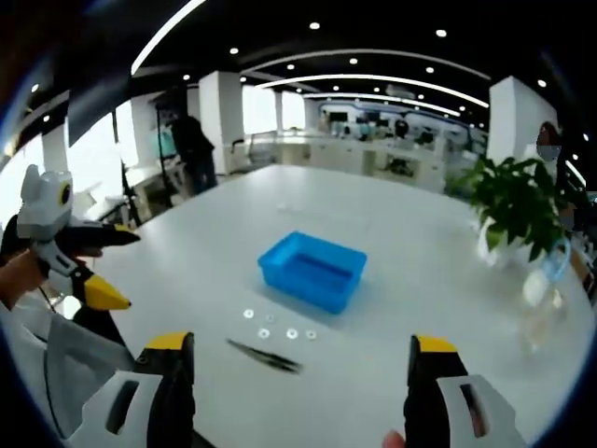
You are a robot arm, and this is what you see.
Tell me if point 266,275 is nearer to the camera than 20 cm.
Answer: no
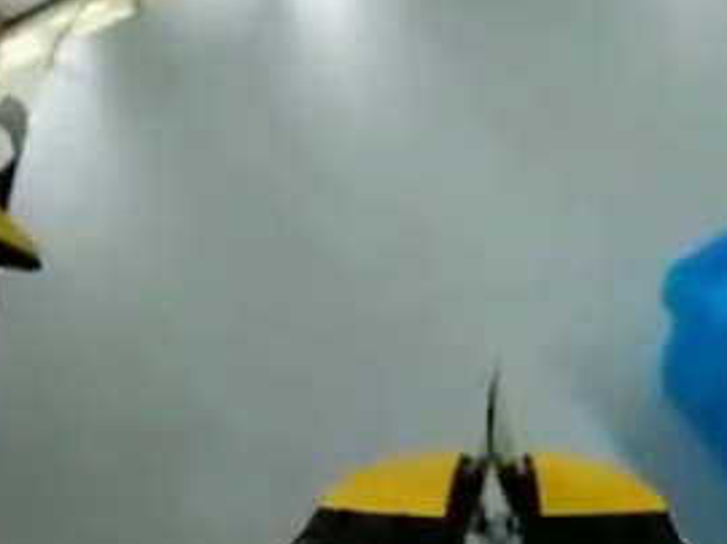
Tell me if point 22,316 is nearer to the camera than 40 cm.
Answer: yes
